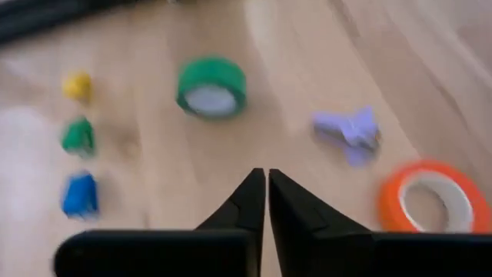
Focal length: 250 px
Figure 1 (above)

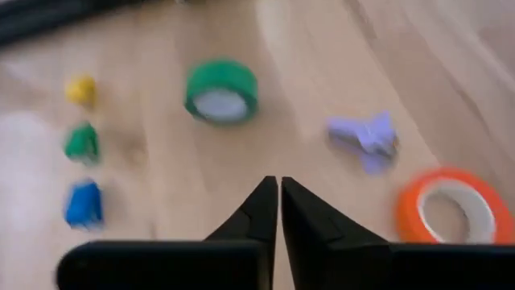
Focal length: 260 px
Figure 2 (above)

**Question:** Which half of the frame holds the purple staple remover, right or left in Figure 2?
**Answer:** Right

